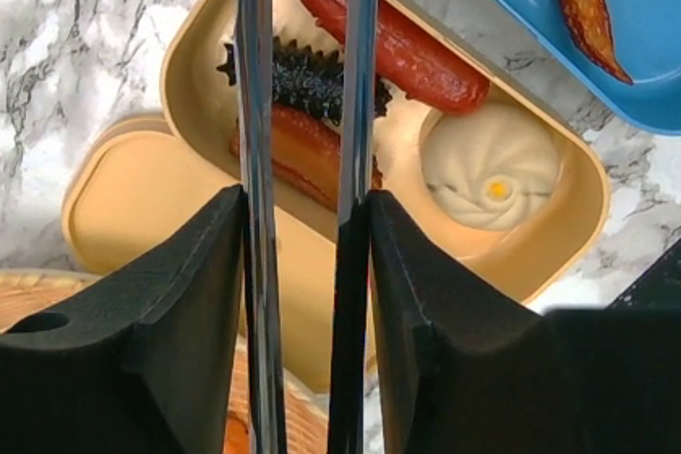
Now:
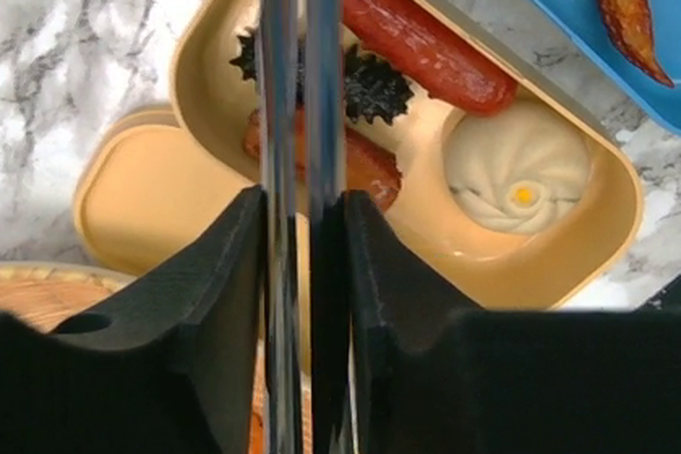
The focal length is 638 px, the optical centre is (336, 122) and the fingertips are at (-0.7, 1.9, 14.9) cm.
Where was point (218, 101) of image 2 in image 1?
[206, 106]
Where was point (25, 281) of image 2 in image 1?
[13, 289]
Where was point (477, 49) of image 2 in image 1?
[451, 50]
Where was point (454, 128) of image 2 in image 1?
[432, 129]
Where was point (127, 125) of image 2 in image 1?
[116, 133]
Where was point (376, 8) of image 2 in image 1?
[356, 14]
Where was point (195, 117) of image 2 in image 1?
[185, 122]
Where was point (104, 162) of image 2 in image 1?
[93, 170]
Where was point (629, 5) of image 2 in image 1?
[590, 9]
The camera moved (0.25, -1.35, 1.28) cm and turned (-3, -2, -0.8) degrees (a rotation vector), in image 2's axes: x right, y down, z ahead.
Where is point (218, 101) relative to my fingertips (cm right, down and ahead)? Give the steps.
Same point in image 1: (206, 106)
Lens distortion: small
Corrected for the turn = (206, 106) rotated by (3, 2, 0.8) degrees = (229, 71)
Shift in y = 71 - 101 = -30 px
Pixels from centre = 71 - 122 = -51 px
Depth = (focal length * move down - pixels from centre * move ahead) / shift = (638 * (-1.35) - (-51) * 1.28) / (-30) = (-861.3 - (-65.28)) / (-30) = -796.02 / (-30) = 26.5 cm
Right of the camera = (x - centre x) * depth / focal length = (218 - 336) * 26.5 / 638 = -4.9 cm
Down from the camera = (y - centre y) * depth / focal length = (101 - 122) * 26.5 / 638 = -0.9 cm
From the fingertips = (right, down, depth) - fingertips = (-4.9, -0.9, 26.5) - (-0.7, 1.9, 14.9) = (-4.2, -2.8, 11.6) cm
Between the fingers? no
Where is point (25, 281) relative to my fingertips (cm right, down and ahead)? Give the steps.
Same point in image 1: (13, 289)
Lens distortion: small
Corrected for the turn = (13, 289) rotated by (3, 2, 0.8) degrees = (42, 247)
Shift in y = 247 - 281 = -34 px
Pixels from centre = 247 - 122 = 125 px
Depth = (focal length * move down - pixels from centre * move ahead) / shift = (638 * (-1.35) - 125 * 1.28) / (-34) = (-861.3 - 160) / (-34) = -1021.3 / (-34) = 30.0 cm
Right of the camera: about -14.8 cm
Down from the camera: about 7.5 cm
From the fingertips = (right, down, depth) - fingertips = (-14.8, 7.5, 30.0) - (-0.7, 1.9, 14.9) = (-14.1, 5.6, 15.1) cm
Between the fingers? no
